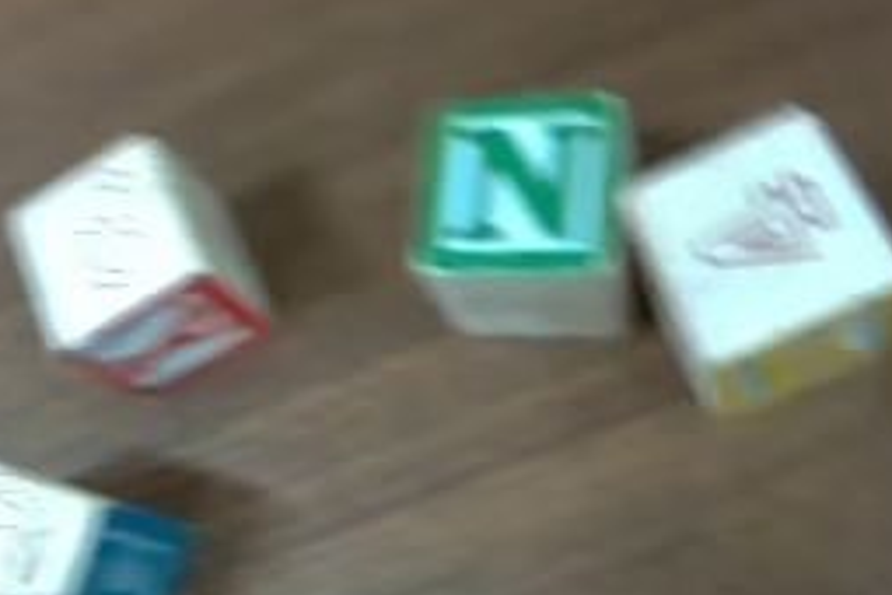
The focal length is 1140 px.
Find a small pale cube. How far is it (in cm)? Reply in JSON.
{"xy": [127, 246], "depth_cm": 19.2}
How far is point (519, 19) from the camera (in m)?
0.217
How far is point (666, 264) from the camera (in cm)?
16.1
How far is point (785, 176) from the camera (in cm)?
15.9
